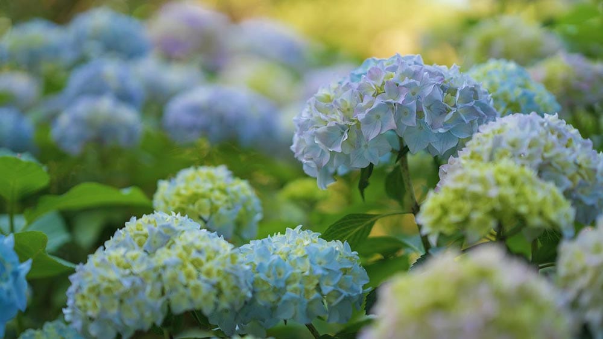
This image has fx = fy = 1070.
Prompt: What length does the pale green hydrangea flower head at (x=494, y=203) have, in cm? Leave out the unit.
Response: 12.0

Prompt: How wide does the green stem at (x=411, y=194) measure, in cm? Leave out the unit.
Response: 0.5

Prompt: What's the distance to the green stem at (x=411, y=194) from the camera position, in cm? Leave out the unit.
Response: 108.2

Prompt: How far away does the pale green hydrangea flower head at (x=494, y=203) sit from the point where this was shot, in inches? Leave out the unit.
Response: 33.9

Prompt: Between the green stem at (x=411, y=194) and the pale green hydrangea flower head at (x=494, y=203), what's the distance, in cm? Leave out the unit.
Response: 22.5

